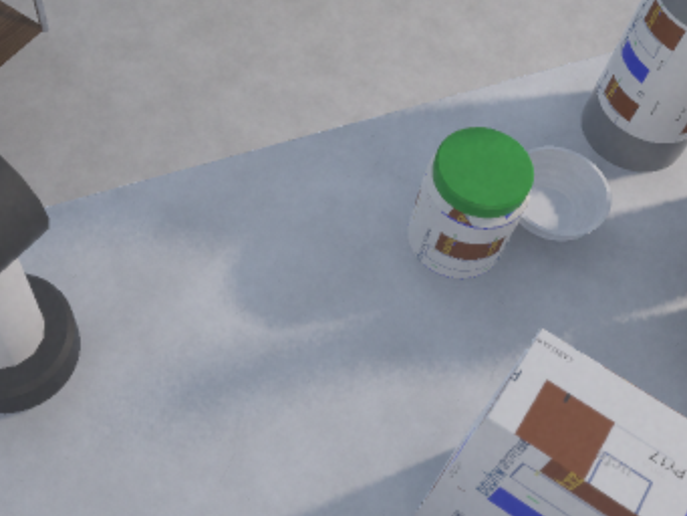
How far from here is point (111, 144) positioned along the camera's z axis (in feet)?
5.389

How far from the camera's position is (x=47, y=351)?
1.910ft

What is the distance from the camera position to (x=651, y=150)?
723 millimetres

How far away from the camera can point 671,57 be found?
2.107 ft

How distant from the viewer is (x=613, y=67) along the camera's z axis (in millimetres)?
702

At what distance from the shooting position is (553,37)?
6.195 feet

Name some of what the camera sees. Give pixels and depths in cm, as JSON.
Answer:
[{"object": "jar", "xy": [470, 202], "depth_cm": 59.7}]

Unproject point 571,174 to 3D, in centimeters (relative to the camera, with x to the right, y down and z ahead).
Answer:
(17.8, -6.6, 72.1)

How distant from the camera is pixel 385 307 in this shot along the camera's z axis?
66.4cm

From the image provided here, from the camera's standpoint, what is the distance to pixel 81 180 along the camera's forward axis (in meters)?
1.598
